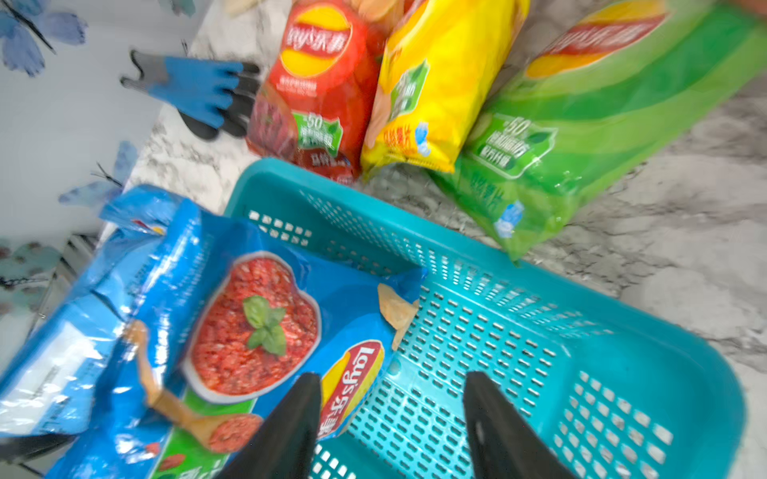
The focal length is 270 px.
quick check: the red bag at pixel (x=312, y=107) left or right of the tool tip Left
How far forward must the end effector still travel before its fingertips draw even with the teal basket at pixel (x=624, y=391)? 5.5 centimeters
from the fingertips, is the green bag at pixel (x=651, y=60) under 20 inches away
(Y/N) Y
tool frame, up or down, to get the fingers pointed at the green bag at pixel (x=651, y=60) Up
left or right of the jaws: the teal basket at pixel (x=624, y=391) Right
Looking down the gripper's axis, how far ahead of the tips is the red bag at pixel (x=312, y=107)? 23.0 centimeters
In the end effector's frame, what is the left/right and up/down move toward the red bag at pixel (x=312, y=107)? 7.5 centimeters to the left, 7.7 centimeters up
